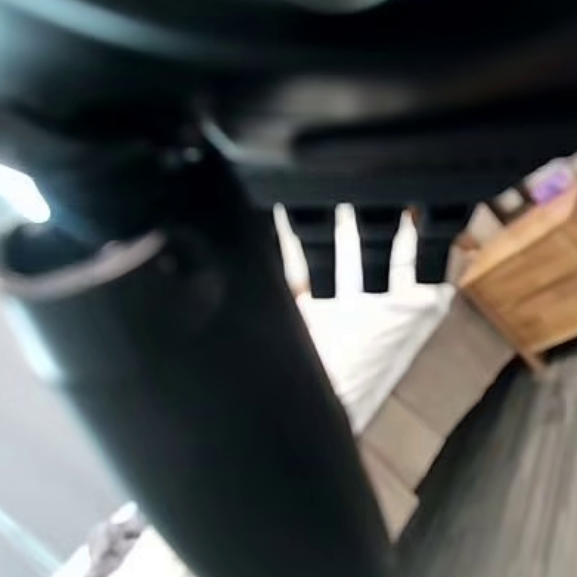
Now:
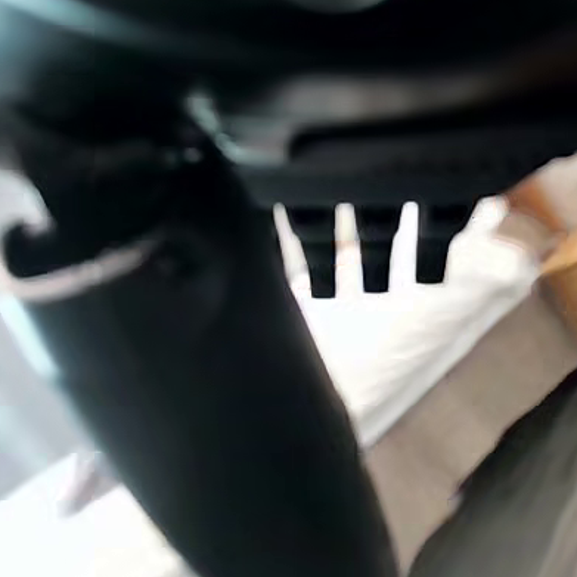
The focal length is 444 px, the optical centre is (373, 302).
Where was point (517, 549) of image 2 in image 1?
[479, 529]
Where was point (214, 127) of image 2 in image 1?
on the gripper
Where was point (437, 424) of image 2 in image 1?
[385, 437]
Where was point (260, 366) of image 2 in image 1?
on the gripper
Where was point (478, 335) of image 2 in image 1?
[409, 354]
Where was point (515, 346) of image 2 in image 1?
[445, 355]
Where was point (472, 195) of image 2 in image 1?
on the gripper
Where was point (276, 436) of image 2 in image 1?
on the gripper
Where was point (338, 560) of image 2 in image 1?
on the gripper
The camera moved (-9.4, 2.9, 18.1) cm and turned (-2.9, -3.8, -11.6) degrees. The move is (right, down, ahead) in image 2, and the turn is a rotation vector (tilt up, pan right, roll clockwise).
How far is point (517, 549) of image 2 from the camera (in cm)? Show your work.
Same point in image 1: (479, 529)
Lens distortion: small
With the camera's turn undone = (479, 529) rotated by (2.9, 3.8, 11.6) degrees = (462, 524)
Shift in x = 462 - 517 = -55 px
Pixels from centre = 462 - 373 = 89 px
Depth = (focal length × move right - pixels from centre × move ahead) / shift = (444 × (-9.4) - 89 × 18.1) / (-55) = (-4173.6 - 1610.9) / (-55) = -5784.5 / (-55) = 105.2 cm
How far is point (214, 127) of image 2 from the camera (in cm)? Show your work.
Same point in image 1: it moves with the camera, so can't triangulate
Depth ≈ 6.0 cm
